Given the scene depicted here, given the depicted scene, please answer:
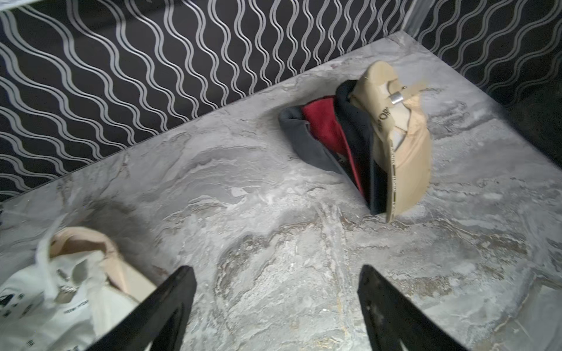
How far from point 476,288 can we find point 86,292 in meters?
0.605

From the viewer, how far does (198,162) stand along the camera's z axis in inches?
17.23

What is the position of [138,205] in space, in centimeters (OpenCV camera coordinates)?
(-28.3, 7.6, 40.2)

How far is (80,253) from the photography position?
0.982 ft

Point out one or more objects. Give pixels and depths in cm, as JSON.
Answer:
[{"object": "white cap", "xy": [46, 291], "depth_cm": 28.8}, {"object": "metal buckle", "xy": [397, 98], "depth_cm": 36.7}]

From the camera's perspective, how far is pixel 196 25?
0.369 meters

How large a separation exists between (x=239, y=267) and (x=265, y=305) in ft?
0.230

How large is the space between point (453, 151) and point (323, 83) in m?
0.328

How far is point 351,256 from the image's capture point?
34.3cm

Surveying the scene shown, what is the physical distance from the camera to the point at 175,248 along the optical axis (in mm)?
363

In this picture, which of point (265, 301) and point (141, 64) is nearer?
point (265, 301)

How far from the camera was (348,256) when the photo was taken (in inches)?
13.53

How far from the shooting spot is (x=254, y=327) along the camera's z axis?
1.007 ft

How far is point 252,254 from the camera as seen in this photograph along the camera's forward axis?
13.88 inches

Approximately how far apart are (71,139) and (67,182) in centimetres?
9.2

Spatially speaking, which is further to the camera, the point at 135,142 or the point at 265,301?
the point at 135,142

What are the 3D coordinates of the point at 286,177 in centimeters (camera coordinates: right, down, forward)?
(1.9, 2.3, 41.3)

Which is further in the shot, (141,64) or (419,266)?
(141,64)
